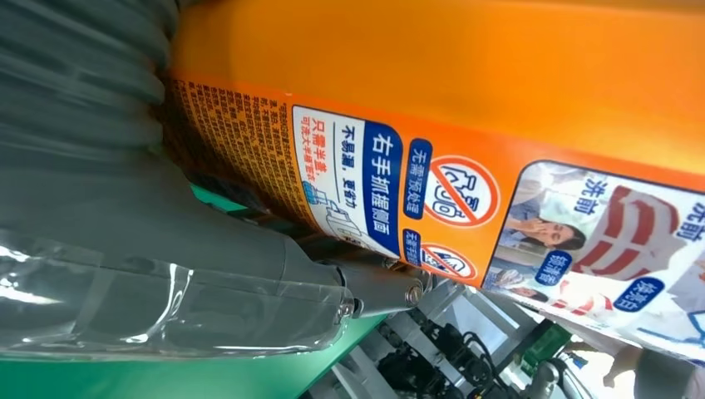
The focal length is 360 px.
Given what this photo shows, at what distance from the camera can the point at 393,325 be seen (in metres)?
1.383

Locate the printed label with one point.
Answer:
[465,208]

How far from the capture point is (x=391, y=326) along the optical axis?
4.555 ft
